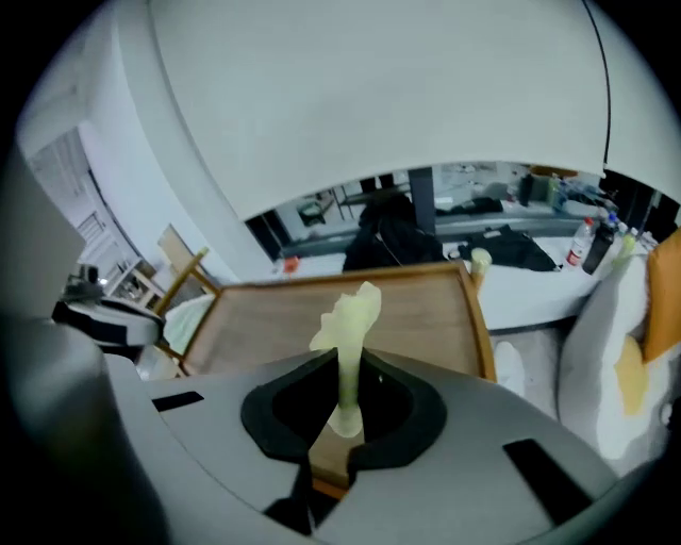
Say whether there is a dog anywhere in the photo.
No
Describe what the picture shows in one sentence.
A fisheye view shows a gripper with a pale yellow-green, irregularly shaped item between its jaws, above a wood-framed brown surface, with dark clothing and bottles on a white surface in the background.
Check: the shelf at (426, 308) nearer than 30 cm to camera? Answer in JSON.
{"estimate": true}
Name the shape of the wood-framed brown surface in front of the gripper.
Rectangular
